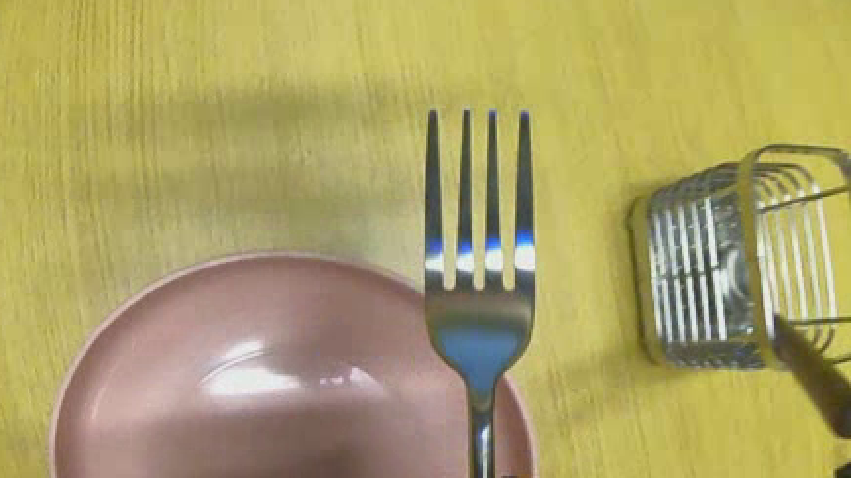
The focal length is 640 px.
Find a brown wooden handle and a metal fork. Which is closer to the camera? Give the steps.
Brown wooden handle: at (832, 388), depth ≈ 16.7 cm
Metal fork: at (472, 309), depth ≈ 13.5 cm
Comparison: 13.5 < 16.7
Answer: metal fork
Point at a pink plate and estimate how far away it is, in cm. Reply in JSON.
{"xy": [264, 404], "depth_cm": 25.2}
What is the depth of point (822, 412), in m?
0.164
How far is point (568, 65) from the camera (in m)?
0.338
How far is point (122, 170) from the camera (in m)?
0.257
